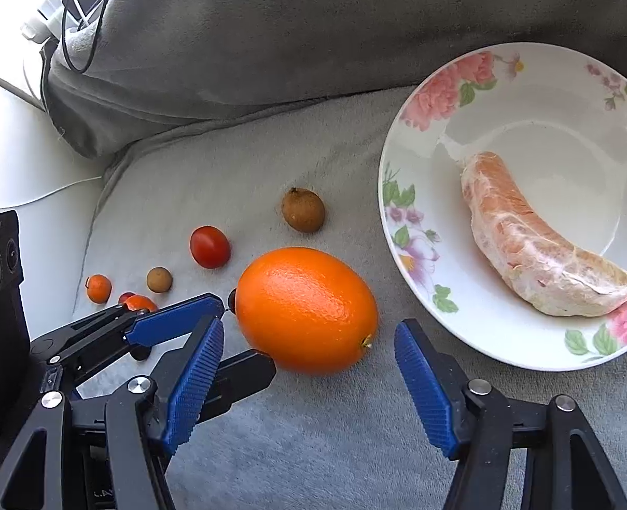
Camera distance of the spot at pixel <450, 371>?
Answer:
8.5 cm
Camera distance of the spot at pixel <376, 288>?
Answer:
18.0 cm
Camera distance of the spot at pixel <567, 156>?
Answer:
13.3 cm
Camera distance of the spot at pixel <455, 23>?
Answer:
14.6 cm
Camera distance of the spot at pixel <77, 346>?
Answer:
13.3 cm
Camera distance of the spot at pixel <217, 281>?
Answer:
24.7 cm
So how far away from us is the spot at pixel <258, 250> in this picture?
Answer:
23.3 cm
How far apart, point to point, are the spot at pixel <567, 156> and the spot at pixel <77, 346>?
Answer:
29.2 cm
